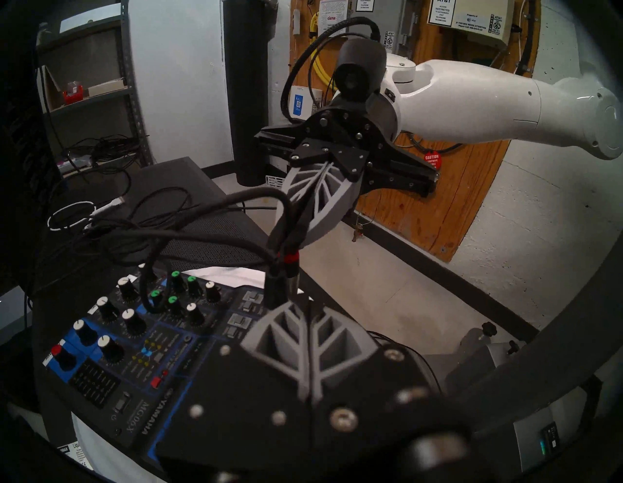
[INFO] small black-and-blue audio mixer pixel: (141, 340)
